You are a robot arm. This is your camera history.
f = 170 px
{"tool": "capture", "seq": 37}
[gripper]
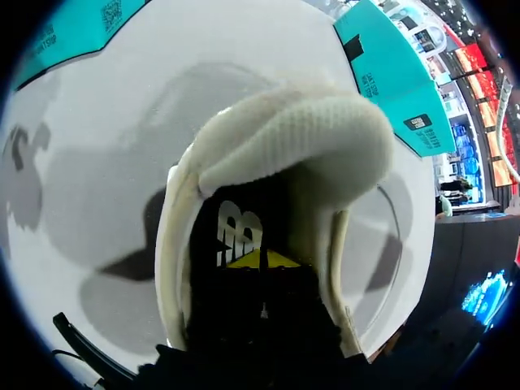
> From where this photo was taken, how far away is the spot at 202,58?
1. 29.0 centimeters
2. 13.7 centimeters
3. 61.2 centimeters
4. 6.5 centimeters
2
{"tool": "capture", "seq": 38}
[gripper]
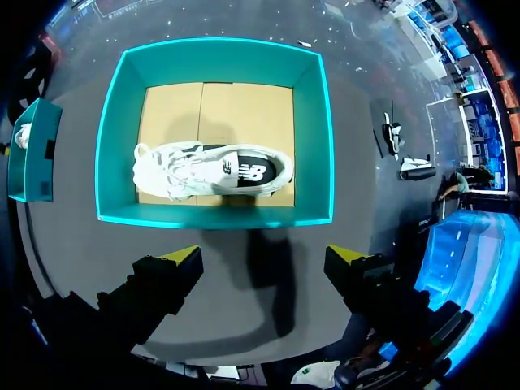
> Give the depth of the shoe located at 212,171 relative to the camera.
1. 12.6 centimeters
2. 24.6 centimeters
2
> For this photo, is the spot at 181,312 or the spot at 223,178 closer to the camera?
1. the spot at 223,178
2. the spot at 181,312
1
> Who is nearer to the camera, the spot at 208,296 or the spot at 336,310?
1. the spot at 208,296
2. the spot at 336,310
1
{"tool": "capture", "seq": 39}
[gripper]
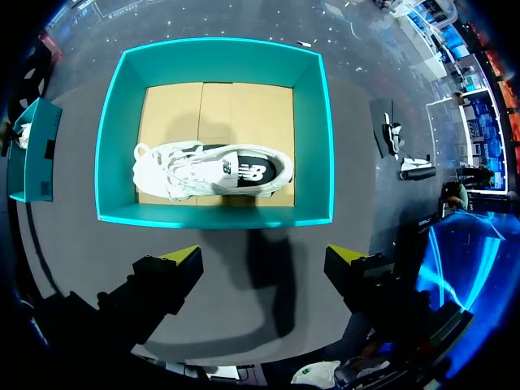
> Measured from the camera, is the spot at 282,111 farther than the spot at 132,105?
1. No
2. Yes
2
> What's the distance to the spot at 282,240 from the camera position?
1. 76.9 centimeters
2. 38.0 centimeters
2
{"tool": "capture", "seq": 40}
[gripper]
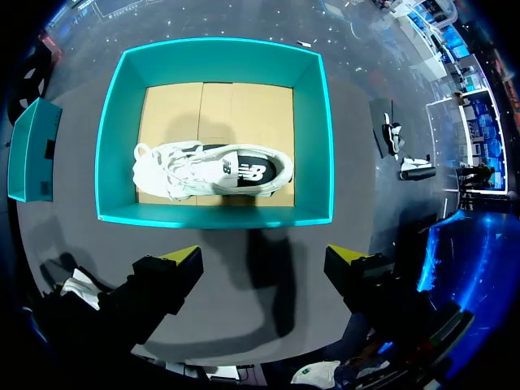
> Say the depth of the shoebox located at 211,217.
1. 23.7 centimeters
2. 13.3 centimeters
1
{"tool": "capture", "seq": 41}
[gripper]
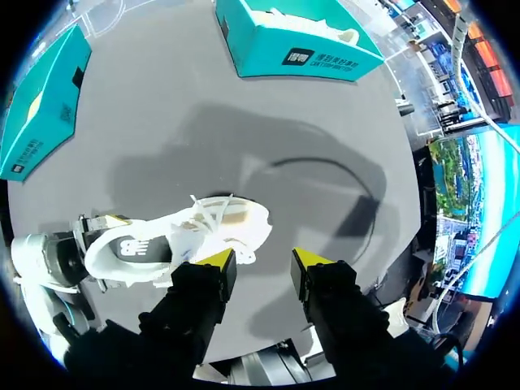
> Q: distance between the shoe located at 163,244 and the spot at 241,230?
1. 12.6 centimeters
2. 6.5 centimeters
1
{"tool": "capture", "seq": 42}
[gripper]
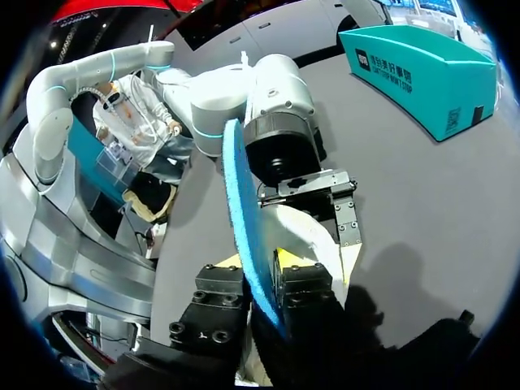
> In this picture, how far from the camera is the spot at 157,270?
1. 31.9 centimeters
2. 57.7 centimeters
1
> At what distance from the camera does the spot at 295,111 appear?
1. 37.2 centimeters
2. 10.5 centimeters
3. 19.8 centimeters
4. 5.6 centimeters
3
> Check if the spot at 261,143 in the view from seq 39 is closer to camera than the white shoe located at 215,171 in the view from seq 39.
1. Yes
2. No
2
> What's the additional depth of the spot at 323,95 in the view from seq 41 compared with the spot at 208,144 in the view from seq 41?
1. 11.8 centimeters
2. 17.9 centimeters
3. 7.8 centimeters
3
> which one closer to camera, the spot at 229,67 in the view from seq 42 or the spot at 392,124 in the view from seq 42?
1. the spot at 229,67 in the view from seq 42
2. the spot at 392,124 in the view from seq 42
2
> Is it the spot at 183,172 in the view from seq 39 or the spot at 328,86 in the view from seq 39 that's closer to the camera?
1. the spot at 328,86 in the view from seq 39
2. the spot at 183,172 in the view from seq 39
2
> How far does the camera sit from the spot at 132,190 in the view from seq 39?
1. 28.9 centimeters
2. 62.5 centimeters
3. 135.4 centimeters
1
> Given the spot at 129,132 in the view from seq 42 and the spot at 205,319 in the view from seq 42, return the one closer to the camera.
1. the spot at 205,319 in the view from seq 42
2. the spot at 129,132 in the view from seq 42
1
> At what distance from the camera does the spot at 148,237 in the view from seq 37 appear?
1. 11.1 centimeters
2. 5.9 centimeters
1
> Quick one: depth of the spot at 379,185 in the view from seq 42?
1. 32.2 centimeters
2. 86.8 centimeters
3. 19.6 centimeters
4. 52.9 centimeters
3
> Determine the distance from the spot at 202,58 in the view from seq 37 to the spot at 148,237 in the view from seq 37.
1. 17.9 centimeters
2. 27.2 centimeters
1
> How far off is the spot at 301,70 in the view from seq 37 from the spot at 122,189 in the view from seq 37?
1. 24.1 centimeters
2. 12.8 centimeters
1
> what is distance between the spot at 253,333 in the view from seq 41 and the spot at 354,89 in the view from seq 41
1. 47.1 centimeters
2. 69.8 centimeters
2
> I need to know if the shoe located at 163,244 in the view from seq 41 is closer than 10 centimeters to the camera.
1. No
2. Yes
1
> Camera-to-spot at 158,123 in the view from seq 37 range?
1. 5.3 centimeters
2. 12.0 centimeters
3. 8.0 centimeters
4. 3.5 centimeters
2
